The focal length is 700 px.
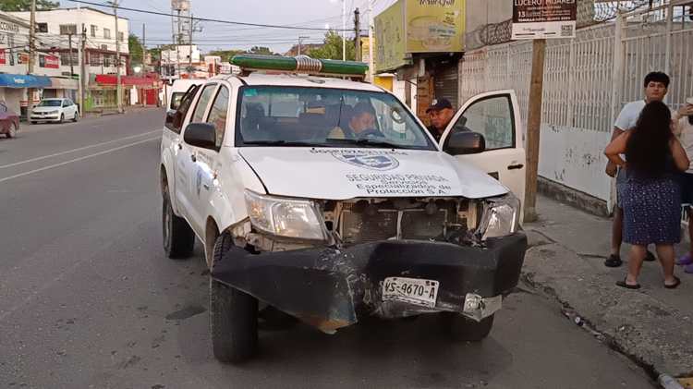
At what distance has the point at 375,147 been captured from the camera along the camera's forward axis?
490 centimetres

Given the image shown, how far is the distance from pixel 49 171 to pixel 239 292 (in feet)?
39.9

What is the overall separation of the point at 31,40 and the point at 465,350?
48392mm

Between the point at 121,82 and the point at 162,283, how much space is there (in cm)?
7194

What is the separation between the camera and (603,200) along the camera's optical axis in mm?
8875

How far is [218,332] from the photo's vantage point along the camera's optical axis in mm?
4125

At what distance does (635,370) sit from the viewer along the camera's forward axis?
4422mm

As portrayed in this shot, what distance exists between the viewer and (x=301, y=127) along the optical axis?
505 centimetres

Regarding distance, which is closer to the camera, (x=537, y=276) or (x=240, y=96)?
(x=240, y=96)

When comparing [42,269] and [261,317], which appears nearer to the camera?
[261,317]

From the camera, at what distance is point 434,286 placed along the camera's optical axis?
3768 mm

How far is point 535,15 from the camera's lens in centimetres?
792

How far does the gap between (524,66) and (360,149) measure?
310 inches

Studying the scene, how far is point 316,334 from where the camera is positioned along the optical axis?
15.9 ft

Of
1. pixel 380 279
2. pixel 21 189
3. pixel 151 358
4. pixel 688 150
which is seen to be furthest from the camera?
pixel 21 189

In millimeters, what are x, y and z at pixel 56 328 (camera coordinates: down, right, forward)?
(939, -2031, 4938)

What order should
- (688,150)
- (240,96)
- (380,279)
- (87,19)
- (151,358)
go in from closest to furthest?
(380,279) → (151,358) → (240,96) → (688,150) → (87,19)

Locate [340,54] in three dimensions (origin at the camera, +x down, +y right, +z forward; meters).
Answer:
(-10.90, -0.47, 55.03)

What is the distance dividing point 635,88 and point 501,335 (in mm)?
4546

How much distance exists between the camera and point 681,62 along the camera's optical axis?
722cm

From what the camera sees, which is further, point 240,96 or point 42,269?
point 42,269

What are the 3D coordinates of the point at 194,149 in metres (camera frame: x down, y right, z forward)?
(-0.36, -1.21, 5.62)

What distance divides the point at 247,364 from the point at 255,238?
35.4 inches
